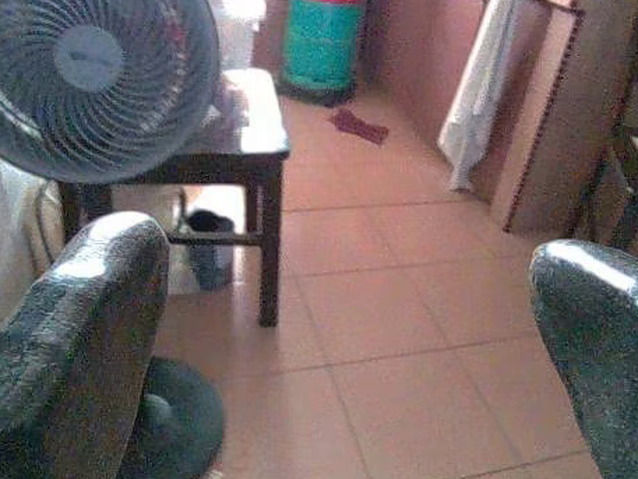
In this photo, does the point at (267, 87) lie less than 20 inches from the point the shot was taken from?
no
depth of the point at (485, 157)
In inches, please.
62.6
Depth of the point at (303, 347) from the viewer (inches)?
44.1
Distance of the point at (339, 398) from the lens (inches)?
40.6
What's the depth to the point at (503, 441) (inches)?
39.3
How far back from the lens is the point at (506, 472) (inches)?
37.5
